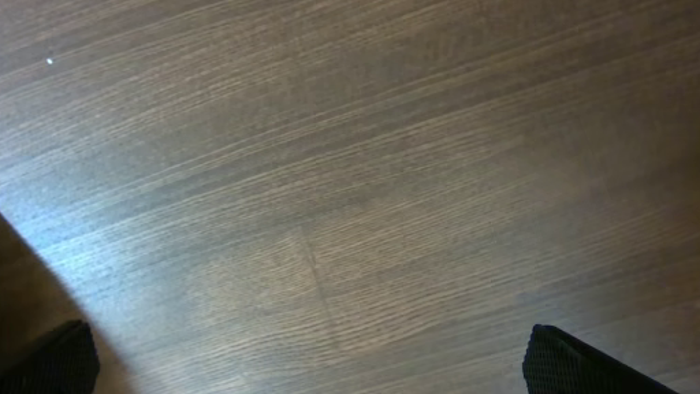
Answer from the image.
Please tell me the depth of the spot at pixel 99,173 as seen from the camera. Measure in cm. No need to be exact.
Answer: It's roughly 31 cm from the lens.
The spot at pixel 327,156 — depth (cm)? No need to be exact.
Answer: 32 cm, roughly.
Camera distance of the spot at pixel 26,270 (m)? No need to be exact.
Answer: Roughly 0.32 m from the viewpoint.
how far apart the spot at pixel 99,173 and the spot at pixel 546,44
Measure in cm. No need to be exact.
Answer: 33 cm or so.
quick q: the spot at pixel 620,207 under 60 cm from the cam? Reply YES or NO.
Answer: YES
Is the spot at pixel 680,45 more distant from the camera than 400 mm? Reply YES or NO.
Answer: NO
